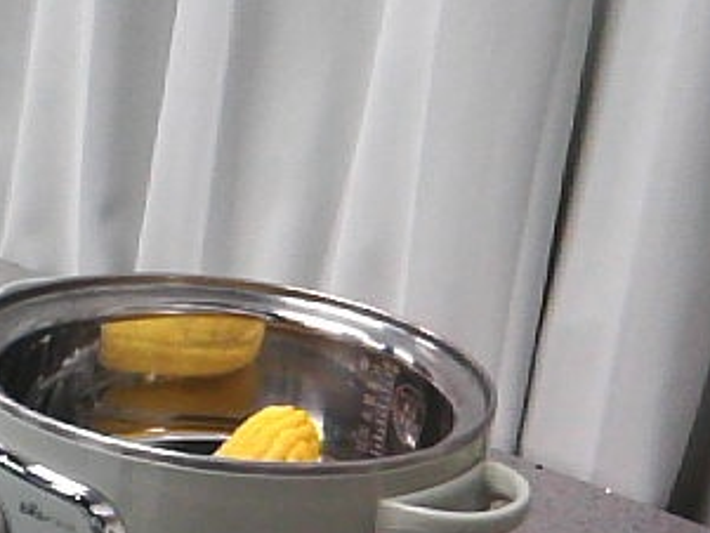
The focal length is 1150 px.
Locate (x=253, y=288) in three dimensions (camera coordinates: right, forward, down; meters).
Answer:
(-0.056, 0.645, 0.013)

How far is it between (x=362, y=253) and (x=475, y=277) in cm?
9.6

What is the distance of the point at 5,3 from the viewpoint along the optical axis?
3.503ft

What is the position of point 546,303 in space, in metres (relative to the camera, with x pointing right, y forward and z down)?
(0.133, 0.797, 0.025)

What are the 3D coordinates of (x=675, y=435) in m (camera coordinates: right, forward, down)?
(0.213, 0.750, 0.112)

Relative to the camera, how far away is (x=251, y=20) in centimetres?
89.9

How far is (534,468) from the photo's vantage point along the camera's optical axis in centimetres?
79.0

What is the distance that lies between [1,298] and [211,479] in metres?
0.19

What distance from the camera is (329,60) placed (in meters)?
0.88

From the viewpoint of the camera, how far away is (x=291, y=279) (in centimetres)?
90.7

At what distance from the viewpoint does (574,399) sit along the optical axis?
77.8cm

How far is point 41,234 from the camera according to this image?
1.05 m

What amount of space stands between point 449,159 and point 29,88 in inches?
16.42

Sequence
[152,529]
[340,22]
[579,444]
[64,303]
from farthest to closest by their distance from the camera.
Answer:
[340,22], [579,444], [64,303], [152,529]

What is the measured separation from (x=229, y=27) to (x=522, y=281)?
0.993ft

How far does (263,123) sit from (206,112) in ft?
0.15

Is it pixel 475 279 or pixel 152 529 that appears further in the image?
pixel 475 279

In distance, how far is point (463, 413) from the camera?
0.52 m

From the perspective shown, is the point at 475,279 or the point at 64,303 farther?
the point at 475,279

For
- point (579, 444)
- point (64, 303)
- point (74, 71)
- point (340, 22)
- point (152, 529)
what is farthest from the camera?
point (74, 71)

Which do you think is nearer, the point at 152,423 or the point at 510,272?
the point at 152,423

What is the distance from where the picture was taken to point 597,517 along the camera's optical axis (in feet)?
2.40

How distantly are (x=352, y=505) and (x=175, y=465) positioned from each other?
2.63 inches
